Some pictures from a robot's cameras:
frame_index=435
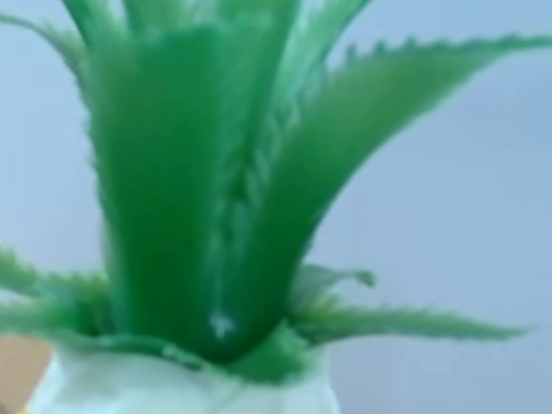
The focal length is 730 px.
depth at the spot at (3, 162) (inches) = 16.2
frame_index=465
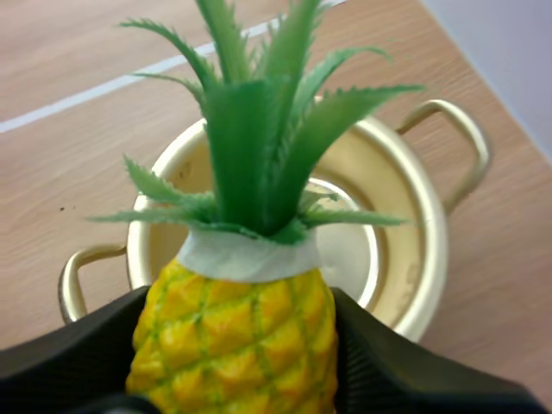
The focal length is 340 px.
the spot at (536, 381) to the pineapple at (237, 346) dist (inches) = 8.4
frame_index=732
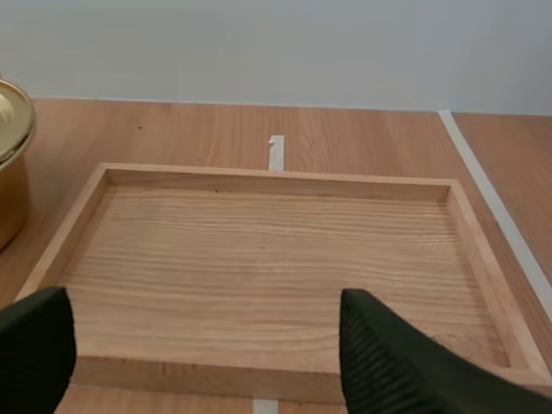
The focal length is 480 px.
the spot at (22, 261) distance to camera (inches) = 11.8
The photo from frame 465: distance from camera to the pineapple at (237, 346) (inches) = 2.9
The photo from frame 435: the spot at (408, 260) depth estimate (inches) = 12.5
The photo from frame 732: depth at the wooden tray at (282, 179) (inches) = 13.5
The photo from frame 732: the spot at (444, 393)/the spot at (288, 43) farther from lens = spot at (288, 43)
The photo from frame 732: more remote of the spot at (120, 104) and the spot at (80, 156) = spot at (120, 104)
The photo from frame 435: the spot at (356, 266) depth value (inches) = 13.1
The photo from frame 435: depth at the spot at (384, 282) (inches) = 13.0
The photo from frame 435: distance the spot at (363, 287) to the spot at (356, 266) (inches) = 0.4
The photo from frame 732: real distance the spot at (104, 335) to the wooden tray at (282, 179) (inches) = 6.2
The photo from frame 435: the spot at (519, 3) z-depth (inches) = 9.2
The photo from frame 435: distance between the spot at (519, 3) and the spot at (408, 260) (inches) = 4.7
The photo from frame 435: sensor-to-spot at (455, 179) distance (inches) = 11.1
